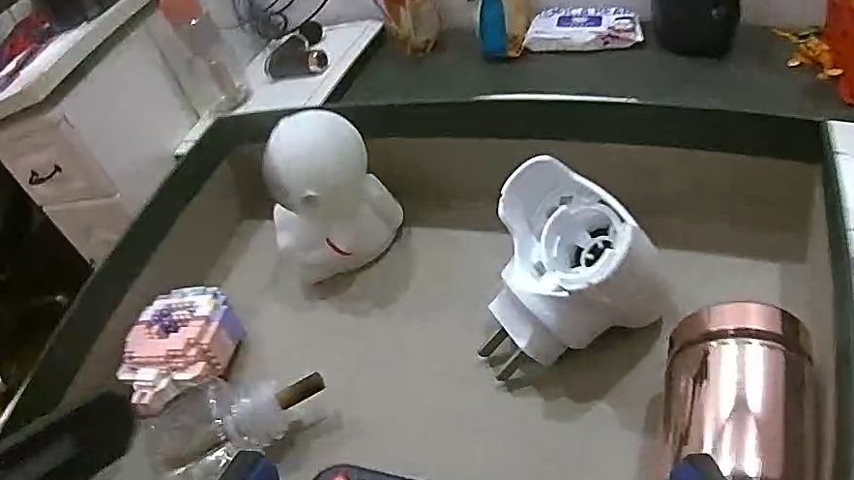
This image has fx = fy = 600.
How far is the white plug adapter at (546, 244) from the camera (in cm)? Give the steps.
Real size ≈ 6.3 cm
Edge pixels: (516, 169), (587, 348)
Size in the image = √((587 − 516)² + (348 − 169)²) = 193 px
Depth = focal length × real size / size in the image = 600 × 6.3 / 193 = 19.6 cm
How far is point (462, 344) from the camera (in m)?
0.225
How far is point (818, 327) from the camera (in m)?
0.164
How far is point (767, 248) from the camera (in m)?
0.213
